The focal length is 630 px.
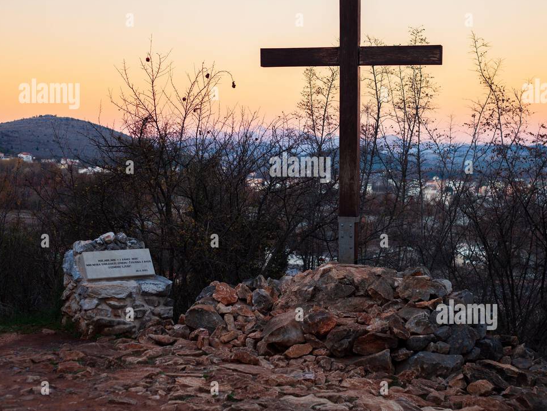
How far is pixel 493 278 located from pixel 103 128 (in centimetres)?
760

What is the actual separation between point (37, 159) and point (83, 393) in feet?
40.0

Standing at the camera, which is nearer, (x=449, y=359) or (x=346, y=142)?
(x=449, y=359)

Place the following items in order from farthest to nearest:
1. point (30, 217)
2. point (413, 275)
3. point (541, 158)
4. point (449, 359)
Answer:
point (30, 217) > point (541, 158) > point (413, 275) > point (449, 359)

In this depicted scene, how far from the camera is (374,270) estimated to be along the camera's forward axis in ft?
25.6

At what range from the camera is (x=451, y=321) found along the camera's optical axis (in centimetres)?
701

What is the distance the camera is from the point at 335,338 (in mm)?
6758

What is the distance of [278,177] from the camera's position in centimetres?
1189

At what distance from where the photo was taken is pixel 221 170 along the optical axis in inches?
463

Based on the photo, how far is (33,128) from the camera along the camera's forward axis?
28052 millimetres

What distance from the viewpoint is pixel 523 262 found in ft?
37.1

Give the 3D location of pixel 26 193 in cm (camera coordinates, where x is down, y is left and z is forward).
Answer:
(-27, 575, 1500)

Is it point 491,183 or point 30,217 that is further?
point 30,217

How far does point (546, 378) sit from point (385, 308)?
1853 mm

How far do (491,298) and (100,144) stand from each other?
295 inches

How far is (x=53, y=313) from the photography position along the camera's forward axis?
9.11m

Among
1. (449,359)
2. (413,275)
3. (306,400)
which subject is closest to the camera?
(306,400)

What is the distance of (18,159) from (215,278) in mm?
7047

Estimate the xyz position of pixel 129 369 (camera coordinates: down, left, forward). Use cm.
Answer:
(168, 147, 656)

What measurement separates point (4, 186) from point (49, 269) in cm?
228

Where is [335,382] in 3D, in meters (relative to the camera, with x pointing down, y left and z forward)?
(1.72, -0.61, 6.16)

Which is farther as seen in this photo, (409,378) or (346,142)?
(346,142)

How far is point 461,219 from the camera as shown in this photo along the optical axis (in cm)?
1278
